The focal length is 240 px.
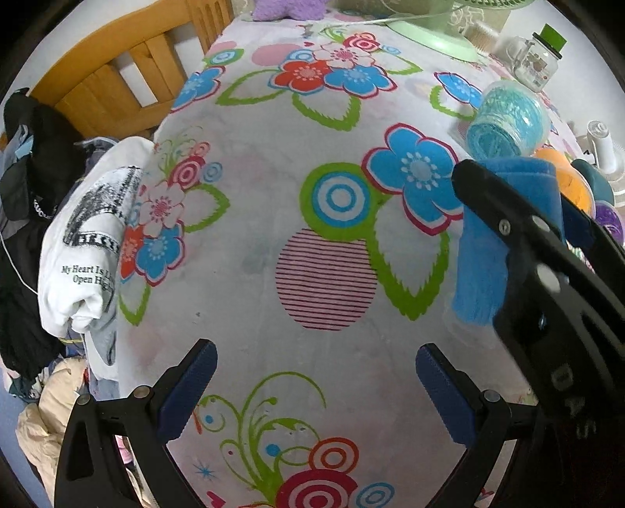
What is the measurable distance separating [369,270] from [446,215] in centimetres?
7.1

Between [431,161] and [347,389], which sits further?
[431,161]

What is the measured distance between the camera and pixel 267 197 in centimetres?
14.4

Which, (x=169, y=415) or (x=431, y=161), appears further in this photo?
(x=431, y=161)

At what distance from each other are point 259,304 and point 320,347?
0.041 meters

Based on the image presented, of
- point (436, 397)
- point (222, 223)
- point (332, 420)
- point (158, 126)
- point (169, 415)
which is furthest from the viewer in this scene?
point (158, 126)

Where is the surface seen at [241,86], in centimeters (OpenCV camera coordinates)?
(-7.0, -17.7, 17.0)

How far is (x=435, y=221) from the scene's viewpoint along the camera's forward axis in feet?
0.472

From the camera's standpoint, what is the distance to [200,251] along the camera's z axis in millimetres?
136

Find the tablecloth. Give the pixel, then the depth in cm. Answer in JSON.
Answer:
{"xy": [274, 195], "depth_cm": 14.5}

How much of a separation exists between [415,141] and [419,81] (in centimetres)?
11.1

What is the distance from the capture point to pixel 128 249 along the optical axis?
13.5 centimetres

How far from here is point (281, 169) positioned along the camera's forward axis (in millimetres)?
149

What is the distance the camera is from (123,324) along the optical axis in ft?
0.407

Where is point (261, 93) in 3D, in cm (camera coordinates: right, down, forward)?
(-4.8, -16.0, 16.7)

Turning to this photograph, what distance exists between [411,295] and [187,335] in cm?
13.6

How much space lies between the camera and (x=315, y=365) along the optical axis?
4.90 inches

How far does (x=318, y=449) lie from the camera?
0.113 m
